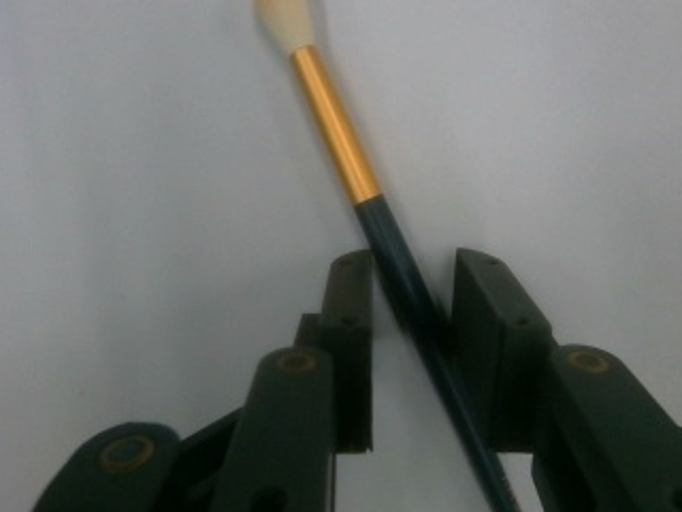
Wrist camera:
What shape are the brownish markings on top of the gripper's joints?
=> round rings
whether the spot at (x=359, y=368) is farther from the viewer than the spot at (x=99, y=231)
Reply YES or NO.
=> NO
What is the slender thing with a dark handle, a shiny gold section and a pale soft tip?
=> a paintbrush
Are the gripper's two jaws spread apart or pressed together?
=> spread apart
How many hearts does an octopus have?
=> An octopus has three hearts.
